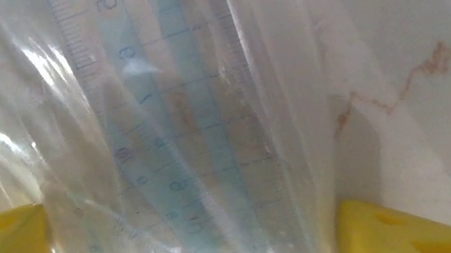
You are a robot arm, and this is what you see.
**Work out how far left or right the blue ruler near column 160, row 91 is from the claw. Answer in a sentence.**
That's 0.3 in left.

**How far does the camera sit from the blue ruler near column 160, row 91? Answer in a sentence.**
Its depth is about 3.2 in.

